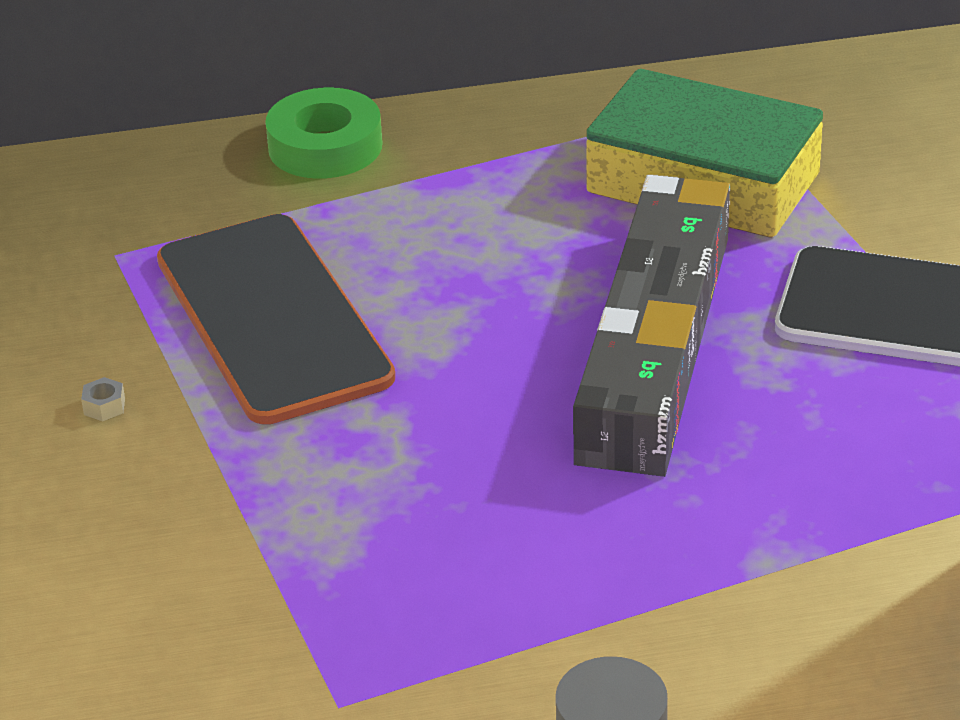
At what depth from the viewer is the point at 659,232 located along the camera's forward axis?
123.7cm

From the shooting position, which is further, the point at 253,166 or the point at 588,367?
the point at 253,166

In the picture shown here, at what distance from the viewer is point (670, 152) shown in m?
1.289

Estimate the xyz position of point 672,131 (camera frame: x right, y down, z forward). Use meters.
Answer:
(0.103, -0.122, 1.304)

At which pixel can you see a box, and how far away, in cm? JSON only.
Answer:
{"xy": [652, 327], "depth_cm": 117.5}

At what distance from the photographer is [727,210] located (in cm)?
127.4

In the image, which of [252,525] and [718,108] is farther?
[718,108]

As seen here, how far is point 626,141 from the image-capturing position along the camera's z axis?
129.9 centimetres

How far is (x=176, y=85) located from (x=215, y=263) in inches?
14.43

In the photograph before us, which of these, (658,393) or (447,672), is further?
(658,393)

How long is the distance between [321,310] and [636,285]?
0.163m

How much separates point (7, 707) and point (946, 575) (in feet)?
1.361

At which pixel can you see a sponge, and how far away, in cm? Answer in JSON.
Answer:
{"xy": [706, 145], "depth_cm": 129.2}

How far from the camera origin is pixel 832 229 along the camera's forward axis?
4.259 feet

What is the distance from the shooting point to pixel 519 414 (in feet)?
3.889

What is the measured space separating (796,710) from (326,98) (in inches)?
20.17

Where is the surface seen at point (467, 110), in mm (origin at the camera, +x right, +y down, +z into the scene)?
(-7, -143, 1403)

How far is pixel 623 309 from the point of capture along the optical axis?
1.187 m

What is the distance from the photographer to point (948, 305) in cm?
122.9
